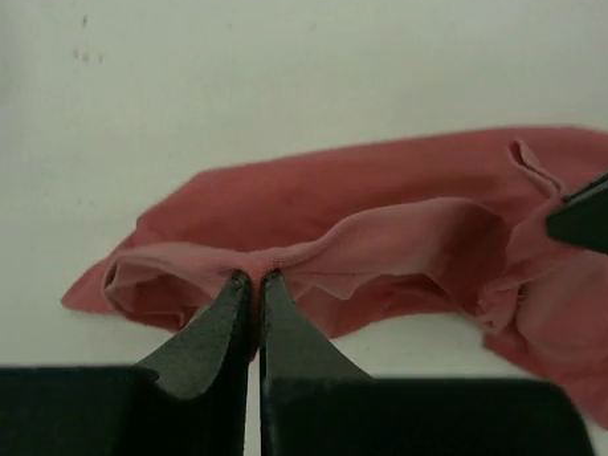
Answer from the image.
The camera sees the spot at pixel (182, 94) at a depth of 47cm.
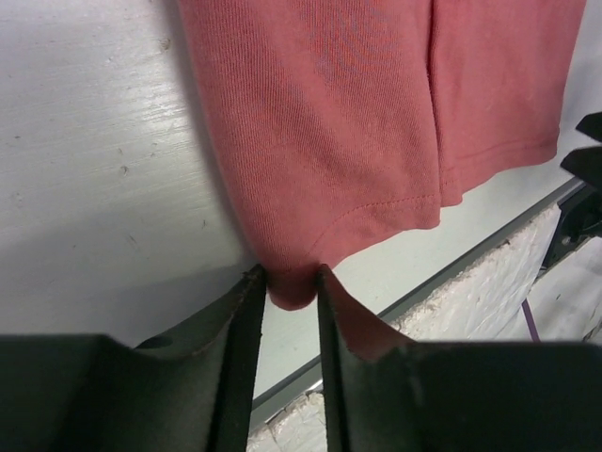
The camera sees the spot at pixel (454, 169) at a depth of 19cm.
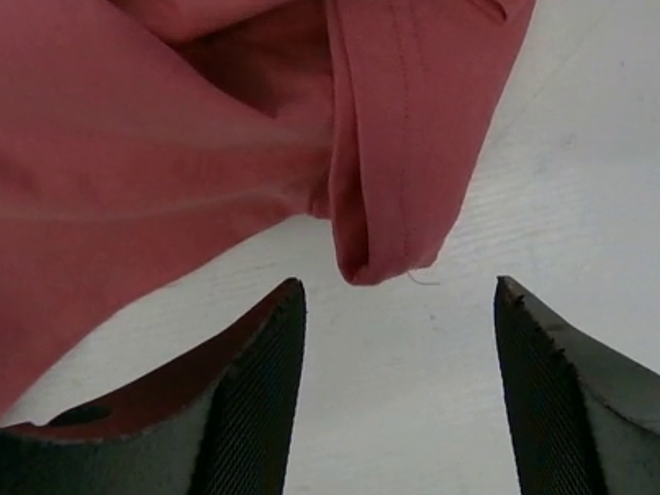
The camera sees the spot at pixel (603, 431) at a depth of 7cm.
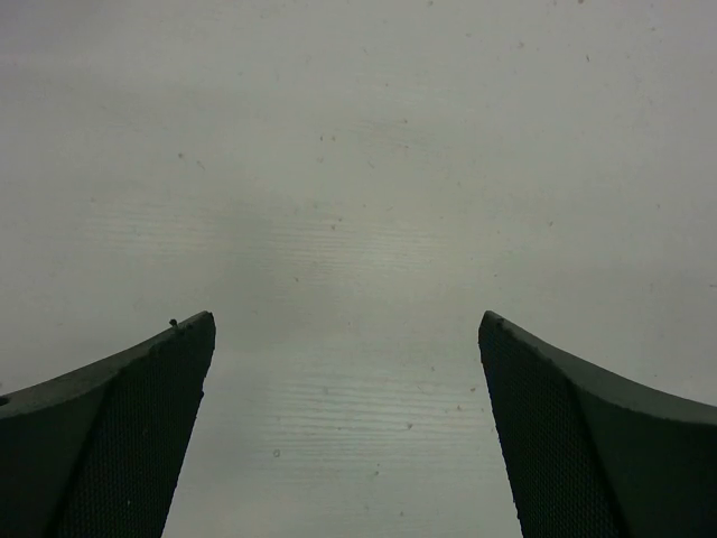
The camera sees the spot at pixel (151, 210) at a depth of 25cm.
